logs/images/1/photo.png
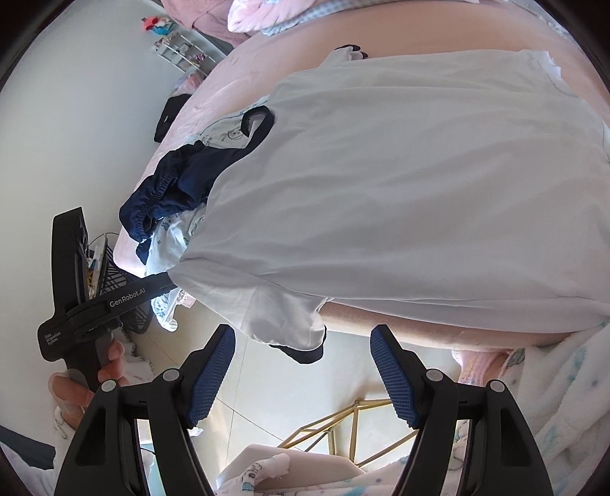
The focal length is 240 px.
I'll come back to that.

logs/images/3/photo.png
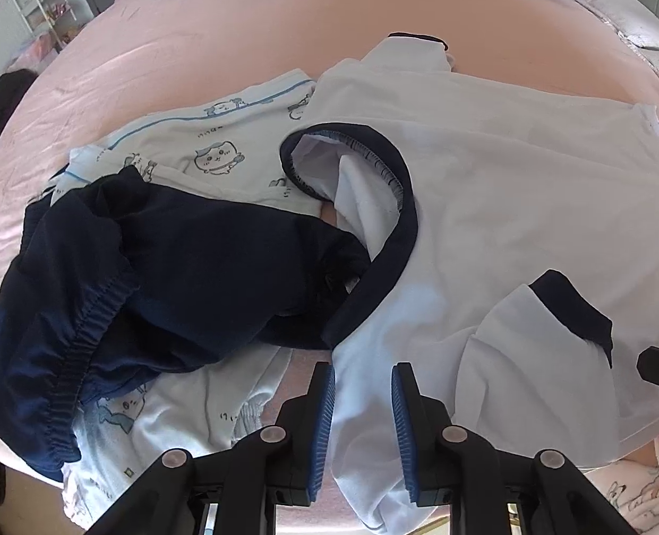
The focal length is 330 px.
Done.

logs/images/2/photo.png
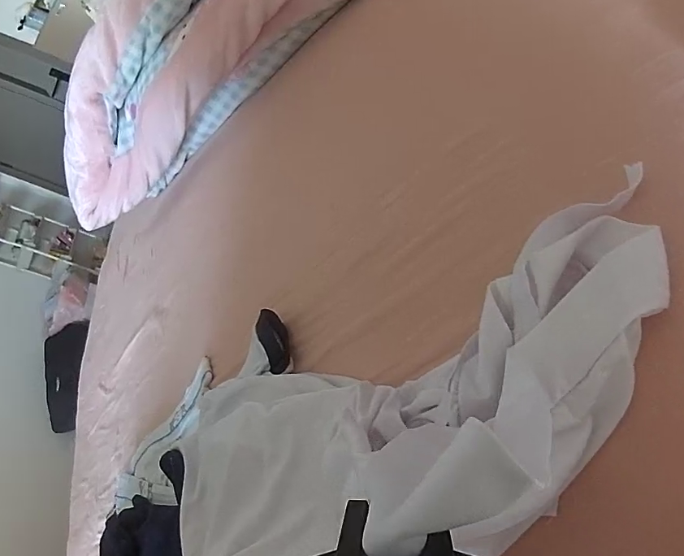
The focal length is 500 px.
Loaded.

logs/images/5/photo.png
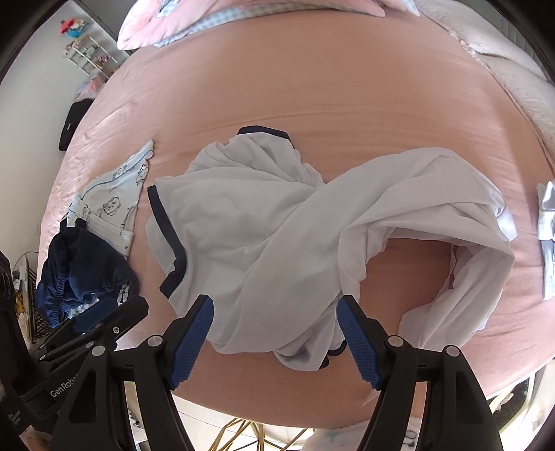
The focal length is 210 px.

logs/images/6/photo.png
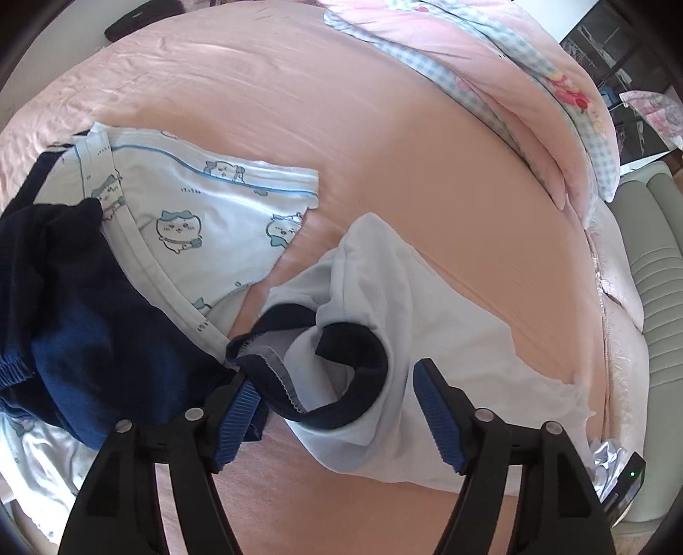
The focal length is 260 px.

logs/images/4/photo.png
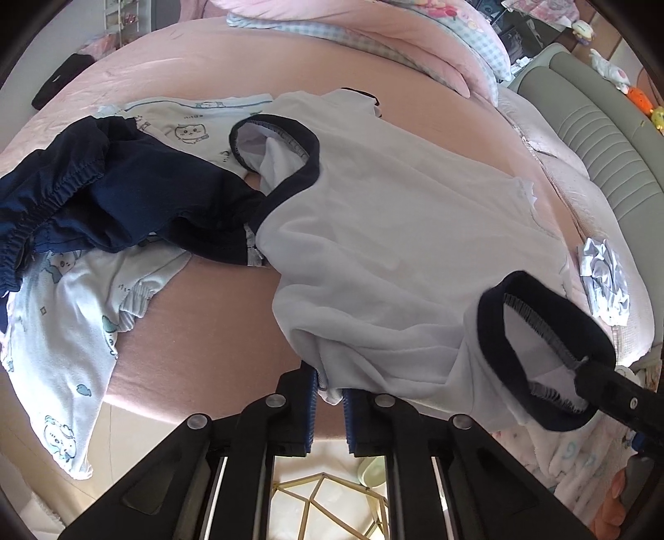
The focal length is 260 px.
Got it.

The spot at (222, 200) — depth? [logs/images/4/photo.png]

14.5 cm

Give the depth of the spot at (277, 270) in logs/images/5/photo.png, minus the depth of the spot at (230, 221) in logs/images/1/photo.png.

-6.5 cm

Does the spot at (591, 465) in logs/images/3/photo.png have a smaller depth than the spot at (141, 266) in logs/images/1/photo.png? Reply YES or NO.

YES

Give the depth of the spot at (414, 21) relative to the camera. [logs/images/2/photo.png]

54.8 cm

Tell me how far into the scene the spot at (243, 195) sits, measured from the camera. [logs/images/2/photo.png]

71.7 cm

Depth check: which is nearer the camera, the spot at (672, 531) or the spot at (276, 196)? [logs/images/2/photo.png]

The spot at (672, 531)

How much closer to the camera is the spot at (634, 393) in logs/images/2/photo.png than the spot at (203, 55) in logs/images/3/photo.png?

11.6 cm

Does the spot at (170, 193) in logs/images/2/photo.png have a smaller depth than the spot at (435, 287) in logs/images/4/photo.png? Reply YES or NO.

NO

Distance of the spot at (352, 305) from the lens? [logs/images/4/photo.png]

12.5 cm

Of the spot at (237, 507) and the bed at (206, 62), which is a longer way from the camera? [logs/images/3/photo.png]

The bed at (206, 62)

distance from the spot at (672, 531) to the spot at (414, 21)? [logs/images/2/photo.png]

57.3 cm

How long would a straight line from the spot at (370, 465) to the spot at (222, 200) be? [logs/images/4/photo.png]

61.8 cm

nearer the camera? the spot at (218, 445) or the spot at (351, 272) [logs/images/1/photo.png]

The spot at (351, 272)

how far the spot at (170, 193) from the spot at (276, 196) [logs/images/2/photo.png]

55.2 cm

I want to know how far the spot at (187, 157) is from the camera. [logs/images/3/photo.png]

22.2 cm

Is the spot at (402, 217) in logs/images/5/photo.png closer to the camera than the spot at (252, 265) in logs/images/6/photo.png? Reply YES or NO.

YES

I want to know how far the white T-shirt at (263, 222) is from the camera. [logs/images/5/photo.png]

16.0 cm

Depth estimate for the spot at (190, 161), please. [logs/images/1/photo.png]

30.0 cm

